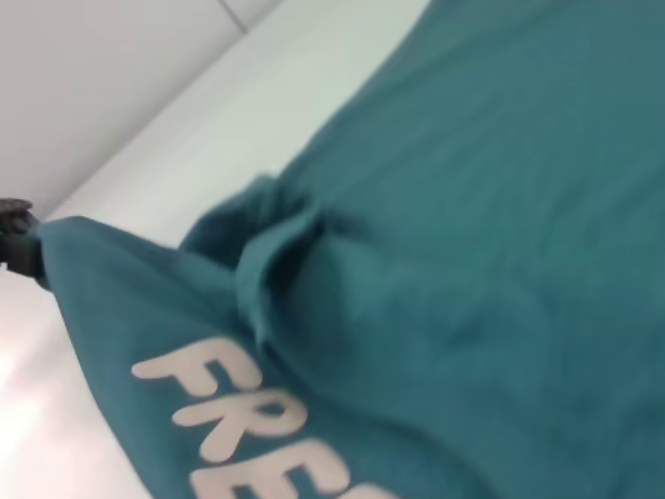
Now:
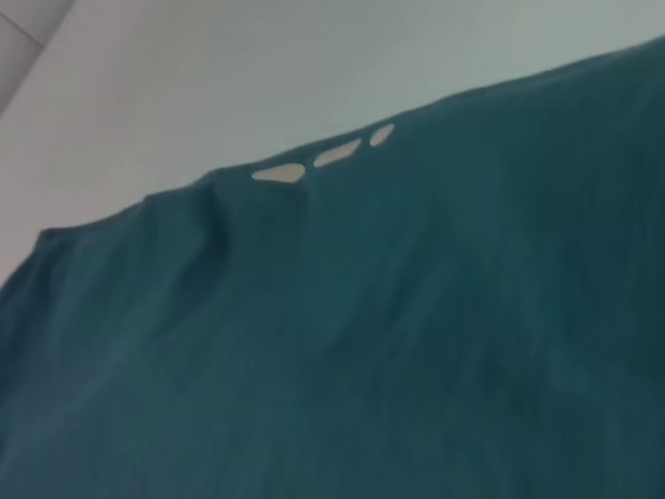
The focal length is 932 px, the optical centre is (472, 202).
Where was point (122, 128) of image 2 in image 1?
out of view
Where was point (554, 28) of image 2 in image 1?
out of view
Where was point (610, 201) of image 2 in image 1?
out of view
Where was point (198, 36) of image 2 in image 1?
out of view
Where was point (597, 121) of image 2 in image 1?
out of view
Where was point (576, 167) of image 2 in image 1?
out of view
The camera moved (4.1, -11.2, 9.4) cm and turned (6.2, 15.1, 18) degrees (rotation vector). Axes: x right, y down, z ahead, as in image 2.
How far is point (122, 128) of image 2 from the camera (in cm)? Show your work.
Same point in image 1: out of view, so can't triangulate
Estimated depth: about 73.4 cm
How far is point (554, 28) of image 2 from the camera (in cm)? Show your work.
Same point in image 1: out of view, so can't triangulate
Estimated depth: about 43.1 cm
